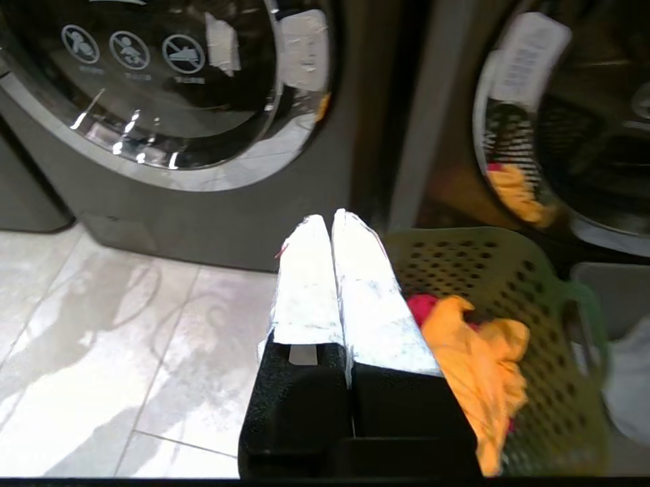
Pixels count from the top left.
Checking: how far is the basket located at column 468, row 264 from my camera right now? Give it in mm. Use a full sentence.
The camera is separated from the basket located at column 468, row 264 by 784 mm.
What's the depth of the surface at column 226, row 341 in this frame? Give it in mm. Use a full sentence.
The depth of the surface at column 226, row 341 is 923 mm.
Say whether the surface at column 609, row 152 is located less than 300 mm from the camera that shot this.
No
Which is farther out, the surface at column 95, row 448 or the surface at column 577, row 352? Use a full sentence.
For the surface at column 95, row 448 versus the surface at column 577, row 352, the deeper object is the surface at column 95, row 448.
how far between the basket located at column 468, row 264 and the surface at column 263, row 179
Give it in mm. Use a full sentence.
The distance separating the basket located at column 468, row 264 and the surface at column 263, row 179 is roughly 388 mm.
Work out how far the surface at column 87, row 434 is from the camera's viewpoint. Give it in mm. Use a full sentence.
The depth of the surface at column 87, row 434 is 814 mm.
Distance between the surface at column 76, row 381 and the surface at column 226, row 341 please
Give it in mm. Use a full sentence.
The surface at column 76, row 381 and the surface at column 226, row 341 are 321 mm apart.
